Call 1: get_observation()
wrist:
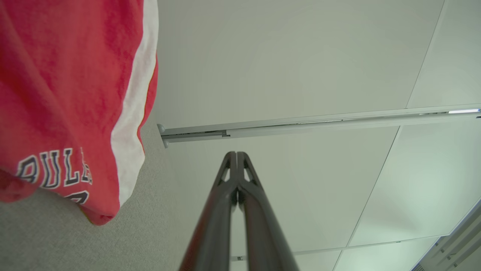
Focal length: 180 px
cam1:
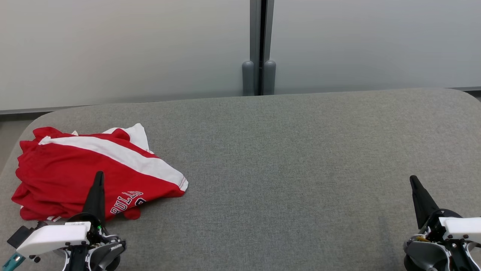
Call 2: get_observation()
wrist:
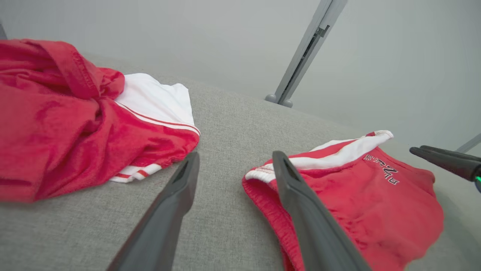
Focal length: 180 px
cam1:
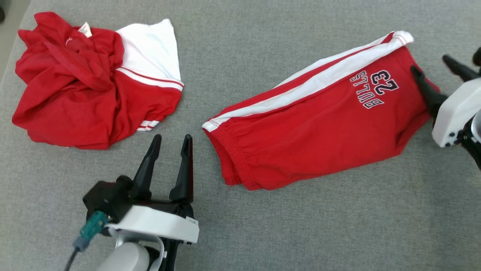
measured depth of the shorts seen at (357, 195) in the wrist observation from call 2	0.189 m
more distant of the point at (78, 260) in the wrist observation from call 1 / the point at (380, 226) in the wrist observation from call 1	the point at (380, 226) in the wrist observation from call 1
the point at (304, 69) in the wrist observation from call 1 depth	0.641 m
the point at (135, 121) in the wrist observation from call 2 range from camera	0.190 m
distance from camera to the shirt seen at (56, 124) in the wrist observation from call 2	0.126 m
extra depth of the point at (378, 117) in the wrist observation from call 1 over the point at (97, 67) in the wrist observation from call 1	0.576 m
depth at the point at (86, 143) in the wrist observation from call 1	0.134 m
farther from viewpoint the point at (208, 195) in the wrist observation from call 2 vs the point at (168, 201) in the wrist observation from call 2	the point at (208, 195) in the wrist observation from call 2
